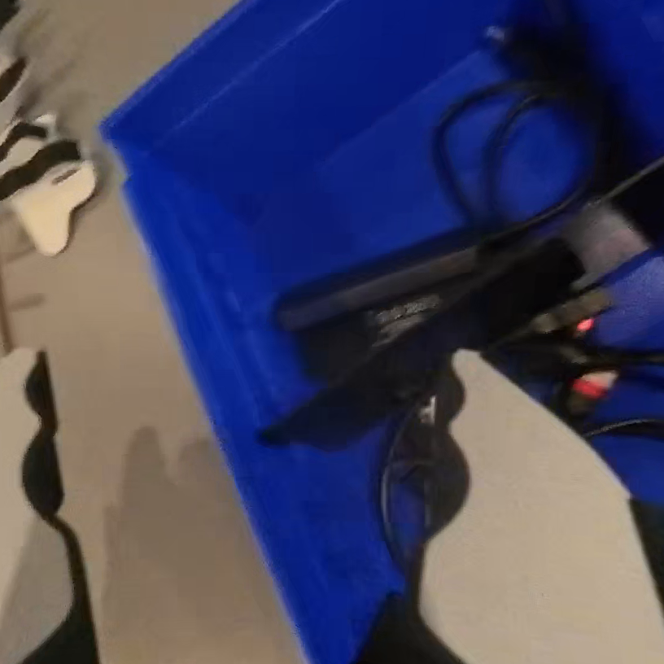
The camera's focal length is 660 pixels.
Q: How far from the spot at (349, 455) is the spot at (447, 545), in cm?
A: 22.9cm
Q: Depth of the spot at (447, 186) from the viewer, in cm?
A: 33.8cm
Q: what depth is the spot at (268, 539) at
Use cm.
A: 21.5cm
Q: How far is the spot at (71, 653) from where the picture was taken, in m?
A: 0.064m
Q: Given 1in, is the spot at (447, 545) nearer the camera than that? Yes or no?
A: no
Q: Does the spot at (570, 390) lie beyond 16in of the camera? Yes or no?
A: no
